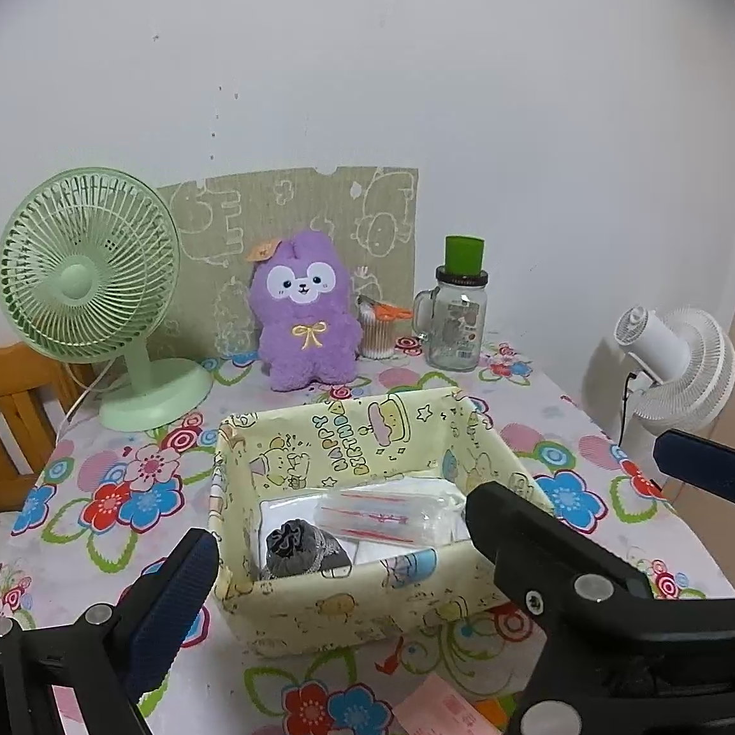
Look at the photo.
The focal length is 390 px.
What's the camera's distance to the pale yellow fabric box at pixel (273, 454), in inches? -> 12.2 inches
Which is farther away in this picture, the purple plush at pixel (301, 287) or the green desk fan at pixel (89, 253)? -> the purple plush
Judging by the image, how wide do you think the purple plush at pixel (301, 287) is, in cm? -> 12.1 centimeters
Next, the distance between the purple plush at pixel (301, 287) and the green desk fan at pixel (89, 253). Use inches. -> 10.8 inches
